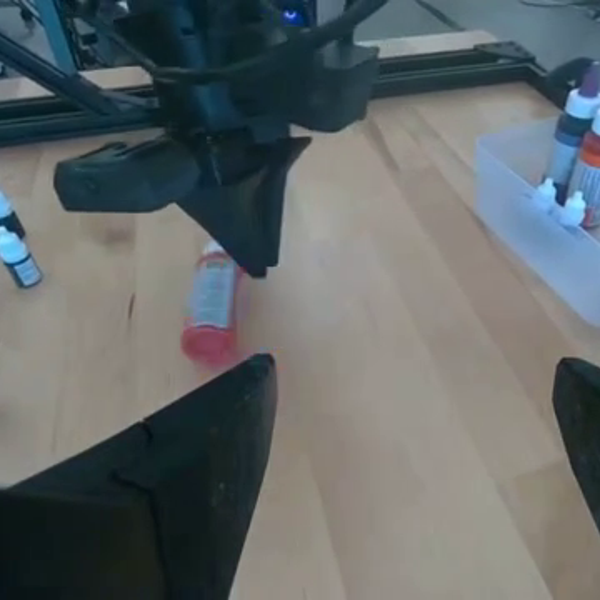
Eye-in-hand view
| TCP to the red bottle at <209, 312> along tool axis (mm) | 229 |
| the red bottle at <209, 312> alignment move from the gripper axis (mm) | 113 to the left, 78 down |
